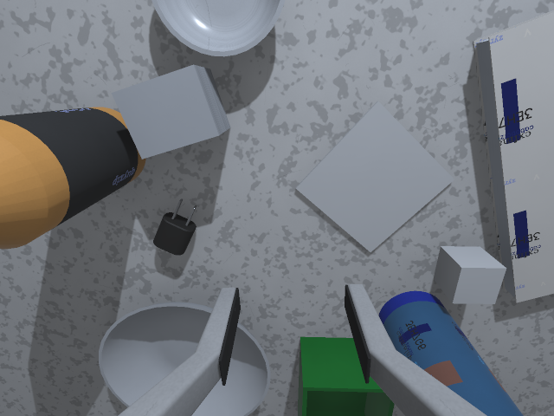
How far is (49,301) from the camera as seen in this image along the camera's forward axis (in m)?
0.309

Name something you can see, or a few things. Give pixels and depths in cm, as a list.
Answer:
- block (172,110): 19.3 cm
- bottle (60,167): 15.5 cm
- plug (175,232): 25.3 cm
- bin (337,374): 27.5 cm
- bowl (169,344): 32.1 cm
- cube (468,275): 24.2 cm

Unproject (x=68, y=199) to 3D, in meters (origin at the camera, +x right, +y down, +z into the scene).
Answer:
(-0.112, -0.004, 0.162)

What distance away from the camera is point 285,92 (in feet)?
0.749

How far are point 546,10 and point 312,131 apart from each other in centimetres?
17.6

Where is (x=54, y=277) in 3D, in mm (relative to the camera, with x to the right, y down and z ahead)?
(-221, 69, 298)

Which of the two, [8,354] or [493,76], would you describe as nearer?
[493,76]

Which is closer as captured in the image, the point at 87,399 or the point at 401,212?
the point at 401,212

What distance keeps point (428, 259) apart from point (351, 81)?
174 mm

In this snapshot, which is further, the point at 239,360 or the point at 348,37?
the point at 239,360

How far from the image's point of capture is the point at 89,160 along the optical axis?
0.177 m

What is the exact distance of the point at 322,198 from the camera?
10.04 inches

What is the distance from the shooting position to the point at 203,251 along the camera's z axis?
0.925ft

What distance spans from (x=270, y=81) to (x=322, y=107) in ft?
0.145

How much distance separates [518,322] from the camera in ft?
0.991

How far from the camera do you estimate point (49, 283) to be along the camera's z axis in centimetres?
30.1

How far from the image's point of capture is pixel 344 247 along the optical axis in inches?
10.87

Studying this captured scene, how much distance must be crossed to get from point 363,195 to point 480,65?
0.123 m
